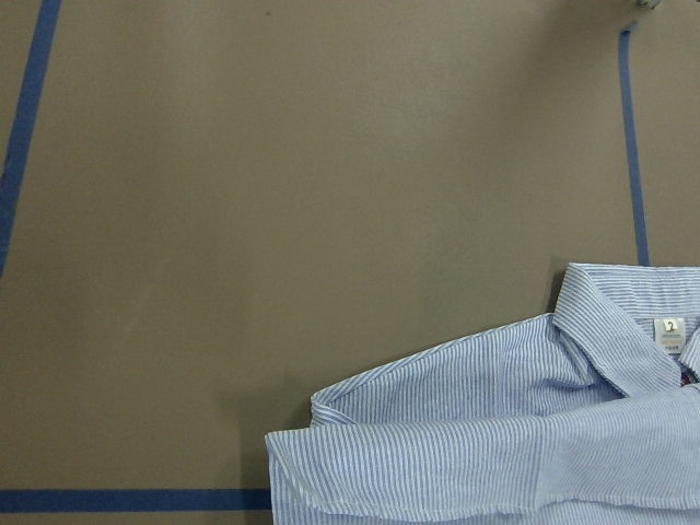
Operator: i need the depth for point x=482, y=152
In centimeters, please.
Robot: approximately 33.9 centimeters
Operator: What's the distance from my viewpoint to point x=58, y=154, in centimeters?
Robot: approximately 26.4 centimeters
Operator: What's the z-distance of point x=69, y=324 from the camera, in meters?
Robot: approximately 0.248 meters
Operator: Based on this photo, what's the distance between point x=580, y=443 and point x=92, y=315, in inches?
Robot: approximately 10.5 inches
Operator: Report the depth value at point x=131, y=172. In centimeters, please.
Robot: approximately 27.3 centimeters
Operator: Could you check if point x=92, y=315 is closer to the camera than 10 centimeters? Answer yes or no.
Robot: no
